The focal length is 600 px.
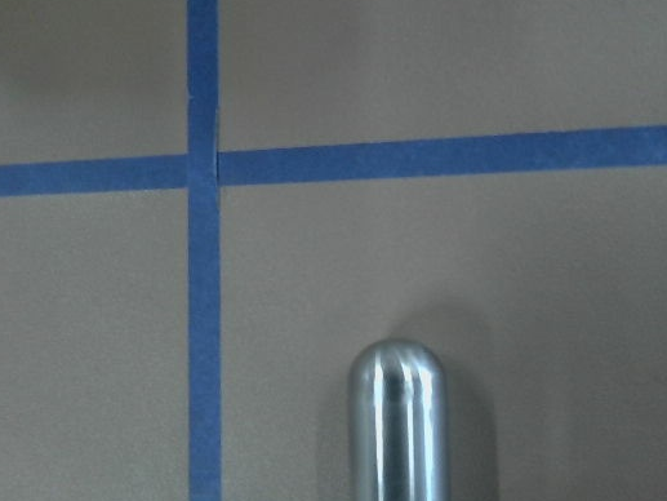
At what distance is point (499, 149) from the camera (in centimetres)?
15.4

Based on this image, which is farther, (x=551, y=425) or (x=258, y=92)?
(x=258, y=92)

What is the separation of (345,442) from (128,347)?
7.0 centimetres

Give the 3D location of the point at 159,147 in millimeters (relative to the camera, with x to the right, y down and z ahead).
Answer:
(-51, -30, 180)

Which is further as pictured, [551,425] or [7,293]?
[7,293]

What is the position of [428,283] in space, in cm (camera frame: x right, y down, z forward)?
(2.5, 0.9, 15.8)

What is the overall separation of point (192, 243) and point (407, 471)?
8.8cm

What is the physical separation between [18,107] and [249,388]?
0.375 ft

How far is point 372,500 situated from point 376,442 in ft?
0.044

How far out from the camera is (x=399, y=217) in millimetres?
161

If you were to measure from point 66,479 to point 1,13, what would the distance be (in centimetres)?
14.7

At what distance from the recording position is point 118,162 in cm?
18.3

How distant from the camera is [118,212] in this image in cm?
18.2

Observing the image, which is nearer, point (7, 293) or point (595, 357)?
point (595, 357)

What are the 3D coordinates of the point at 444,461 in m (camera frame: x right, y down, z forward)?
(0.026, 0.050, 0.140)

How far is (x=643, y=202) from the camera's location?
14.5 cm

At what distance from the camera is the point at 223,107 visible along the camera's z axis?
0.175m

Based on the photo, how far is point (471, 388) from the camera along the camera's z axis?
15.3cm

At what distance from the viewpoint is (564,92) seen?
0.151 meters

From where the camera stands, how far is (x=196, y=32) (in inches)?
7.01

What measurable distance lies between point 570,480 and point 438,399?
0.041 meters
